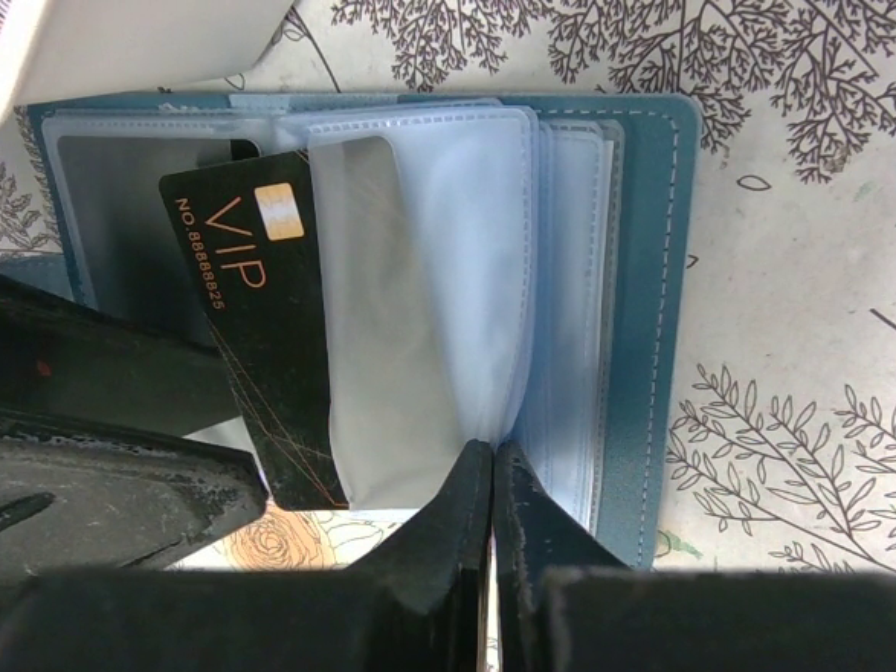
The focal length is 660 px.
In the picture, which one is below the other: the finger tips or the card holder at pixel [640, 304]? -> The finger tips.
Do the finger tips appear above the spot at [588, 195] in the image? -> No.
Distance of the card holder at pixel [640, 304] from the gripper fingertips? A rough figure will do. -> 5 centimeters.
